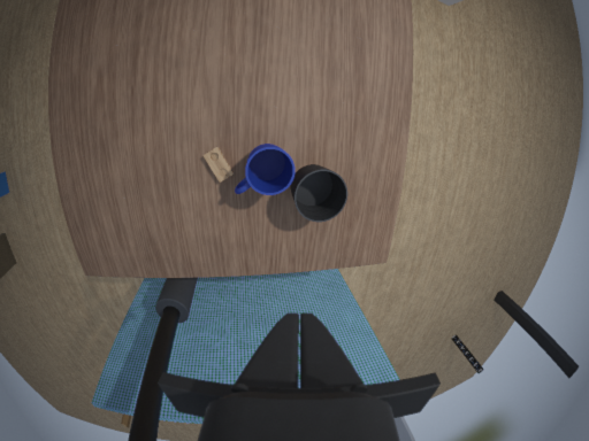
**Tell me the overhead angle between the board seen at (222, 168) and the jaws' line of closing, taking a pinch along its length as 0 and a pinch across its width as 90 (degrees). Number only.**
64

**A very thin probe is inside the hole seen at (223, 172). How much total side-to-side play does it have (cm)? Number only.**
1.6

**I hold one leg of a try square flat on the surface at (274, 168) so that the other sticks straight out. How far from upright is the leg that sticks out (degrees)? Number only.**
1

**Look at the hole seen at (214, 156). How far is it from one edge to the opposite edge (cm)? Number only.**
1.6

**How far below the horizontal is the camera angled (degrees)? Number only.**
64

